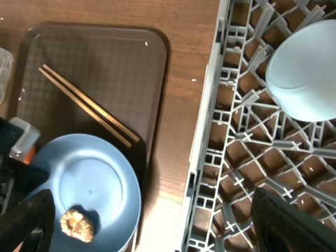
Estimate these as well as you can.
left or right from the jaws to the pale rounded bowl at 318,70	right
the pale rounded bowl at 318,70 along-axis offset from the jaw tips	17.6 centimetres
